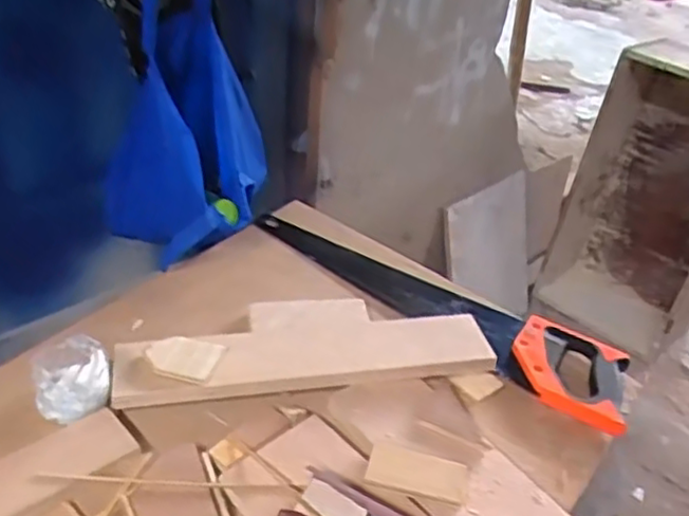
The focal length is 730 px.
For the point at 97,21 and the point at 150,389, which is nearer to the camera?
the point at 150,389

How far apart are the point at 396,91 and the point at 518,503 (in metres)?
1.018

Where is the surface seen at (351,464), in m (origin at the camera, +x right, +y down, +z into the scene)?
(0.006, 0.193, 0.679)

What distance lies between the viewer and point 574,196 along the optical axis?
222.3 centimetres

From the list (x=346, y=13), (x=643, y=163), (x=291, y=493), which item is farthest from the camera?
(x=643, y=163)

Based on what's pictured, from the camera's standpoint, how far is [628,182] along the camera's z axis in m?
2.212

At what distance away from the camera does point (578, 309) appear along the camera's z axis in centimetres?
228.4

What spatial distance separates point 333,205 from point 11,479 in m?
0.964

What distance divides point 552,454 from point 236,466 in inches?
12.63

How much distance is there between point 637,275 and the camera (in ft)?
7.401

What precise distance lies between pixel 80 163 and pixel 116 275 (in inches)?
7.50

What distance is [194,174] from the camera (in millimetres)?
866

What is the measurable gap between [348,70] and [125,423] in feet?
2.827

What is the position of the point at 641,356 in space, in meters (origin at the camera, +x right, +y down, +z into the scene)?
(0.850, 0.282, 2.073)

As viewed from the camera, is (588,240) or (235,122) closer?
(235,122)

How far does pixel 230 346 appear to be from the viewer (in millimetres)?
761

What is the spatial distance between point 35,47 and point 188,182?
255 mm

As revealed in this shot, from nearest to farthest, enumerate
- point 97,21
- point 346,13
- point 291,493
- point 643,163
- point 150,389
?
point 291,493
point 150,389
point 97,21
point 346,13
point 643,163

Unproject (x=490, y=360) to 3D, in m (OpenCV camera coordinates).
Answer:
(0.158, 0.110, 0.782)

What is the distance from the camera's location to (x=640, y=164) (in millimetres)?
2177

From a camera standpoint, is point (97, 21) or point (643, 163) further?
point (643, 163)

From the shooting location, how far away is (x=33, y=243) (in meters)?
1.012

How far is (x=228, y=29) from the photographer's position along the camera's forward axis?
1.104m
